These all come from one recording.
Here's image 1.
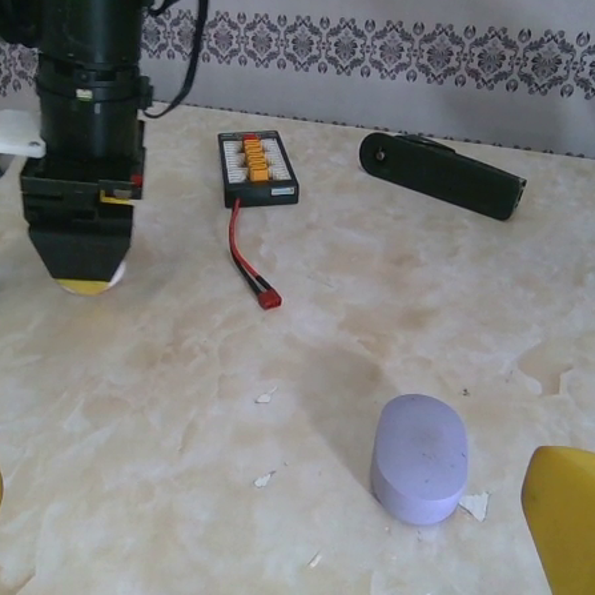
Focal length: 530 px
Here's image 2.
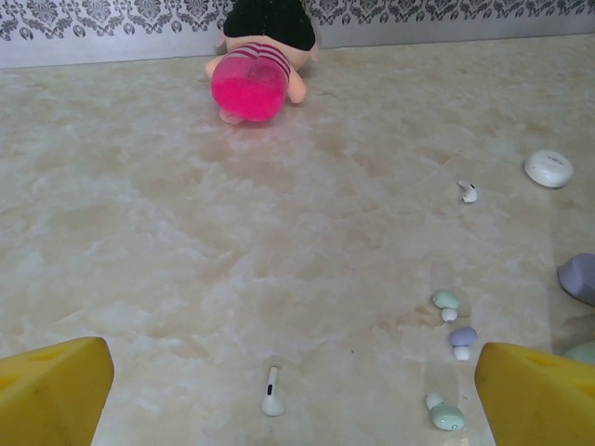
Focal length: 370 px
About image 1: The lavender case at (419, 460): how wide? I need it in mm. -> The lavender case at (419, 460): about 40 millimeters.
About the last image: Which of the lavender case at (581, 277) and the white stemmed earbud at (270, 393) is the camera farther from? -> Farther: the lavender case
